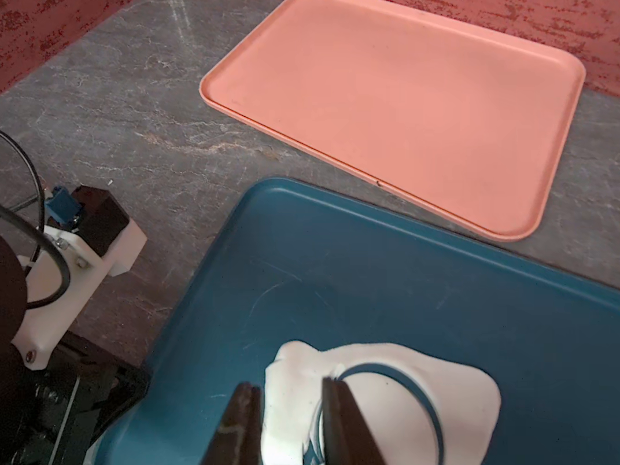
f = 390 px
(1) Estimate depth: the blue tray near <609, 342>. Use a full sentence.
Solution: The depth of the blue tray near <609, 342> is 30.8 centimeters.
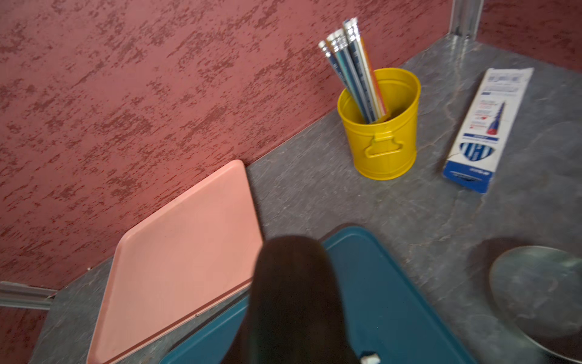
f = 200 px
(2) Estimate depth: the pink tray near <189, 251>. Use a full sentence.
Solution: The depth of the pink tray near <189, 251> is 40.4 centimeters.
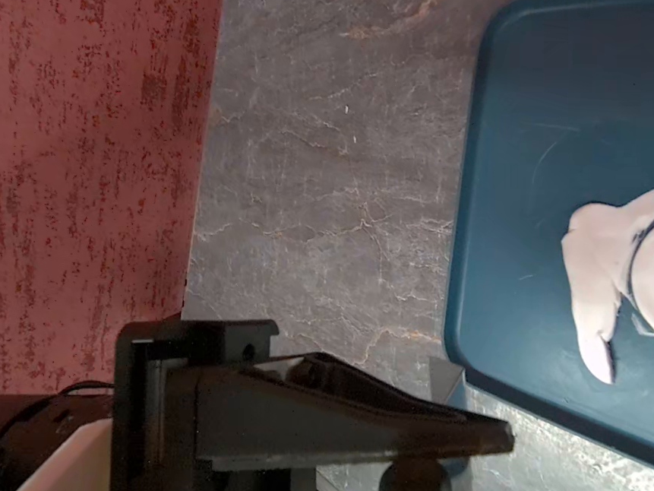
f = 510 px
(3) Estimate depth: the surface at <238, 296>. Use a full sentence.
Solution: The depth of the surface at <238, 296> is 62.7 centimeters.
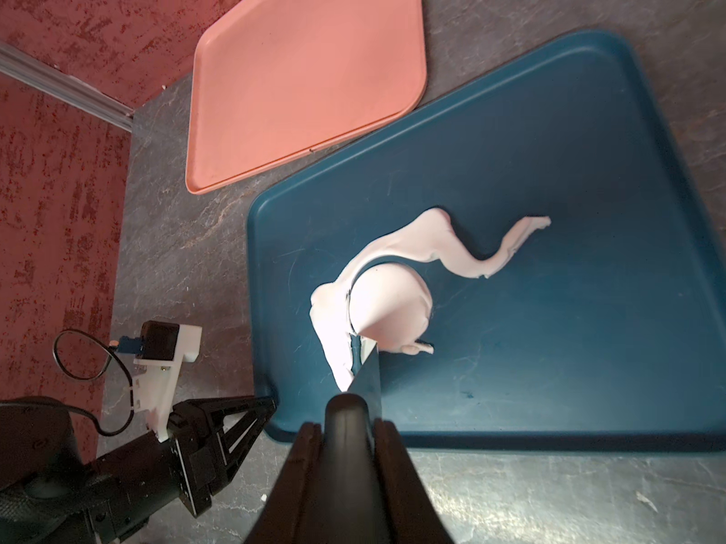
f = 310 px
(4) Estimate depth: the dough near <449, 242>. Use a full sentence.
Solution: The depth of the dough near <449, 242> is 26.0 centimeters.
